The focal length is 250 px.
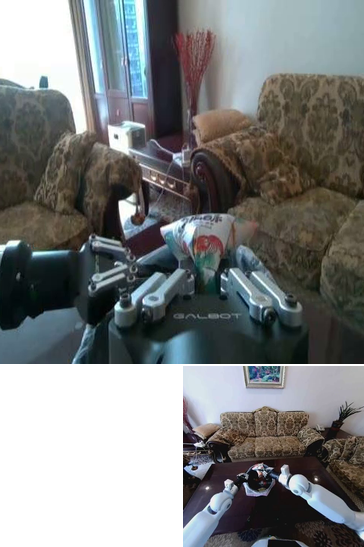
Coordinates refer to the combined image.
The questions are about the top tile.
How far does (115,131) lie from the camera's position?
2594mm

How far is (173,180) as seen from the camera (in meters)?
1.947

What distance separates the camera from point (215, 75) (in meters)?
2.471

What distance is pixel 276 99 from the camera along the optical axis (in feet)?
5.690

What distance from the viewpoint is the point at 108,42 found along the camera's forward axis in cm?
312.2

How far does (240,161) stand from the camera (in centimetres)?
150.9

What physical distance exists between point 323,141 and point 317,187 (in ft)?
0.725

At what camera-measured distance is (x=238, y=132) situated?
5.844 feet

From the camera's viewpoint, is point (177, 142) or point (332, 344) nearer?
point (332, 344)

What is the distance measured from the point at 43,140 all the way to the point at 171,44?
61.99 inches

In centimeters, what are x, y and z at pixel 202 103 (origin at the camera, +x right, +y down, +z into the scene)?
(23.0, -63.4, 267.4)

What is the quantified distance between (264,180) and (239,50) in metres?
1.182

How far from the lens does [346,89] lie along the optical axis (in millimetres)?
1442

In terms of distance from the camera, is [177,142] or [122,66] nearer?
[177,142]

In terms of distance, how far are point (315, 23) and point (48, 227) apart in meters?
2.008

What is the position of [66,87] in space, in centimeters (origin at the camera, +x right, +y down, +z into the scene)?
(-165.4, -101.6, 356.1)

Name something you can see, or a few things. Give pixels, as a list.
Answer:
- wrapper [203, 237]
